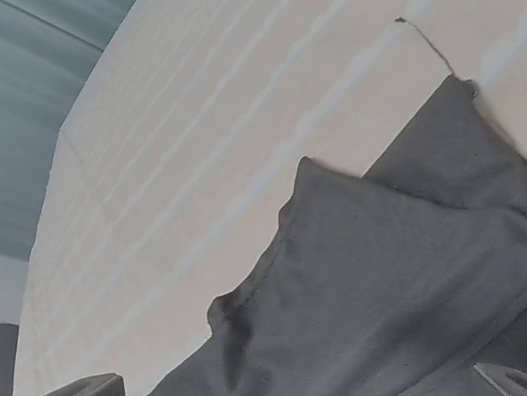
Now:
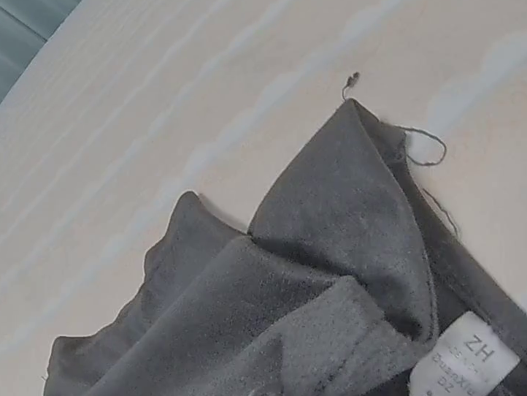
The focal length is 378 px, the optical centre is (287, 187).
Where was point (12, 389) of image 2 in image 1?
[154, 346]
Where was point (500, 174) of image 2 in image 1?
out of view
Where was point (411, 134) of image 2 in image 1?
[475, 84]
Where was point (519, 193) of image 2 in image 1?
out of view
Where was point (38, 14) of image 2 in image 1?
[88, 25]
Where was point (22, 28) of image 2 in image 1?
[75, 41]
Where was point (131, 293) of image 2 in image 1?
[265, 243]
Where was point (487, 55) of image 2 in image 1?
[521, 18]
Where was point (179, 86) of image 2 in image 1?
[271, 70]
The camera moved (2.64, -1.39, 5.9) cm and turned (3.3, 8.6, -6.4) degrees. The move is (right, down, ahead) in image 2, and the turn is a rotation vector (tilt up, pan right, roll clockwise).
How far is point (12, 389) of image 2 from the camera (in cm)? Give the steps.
In image 1: (154, 346)
Lens distortion: too large to triangulate
Depth ≈ 23.2 cm
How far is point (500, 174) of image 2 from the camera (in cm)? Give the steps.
In image 1: out of view, so can't triangulate
Depth ≈ 11.3 cm
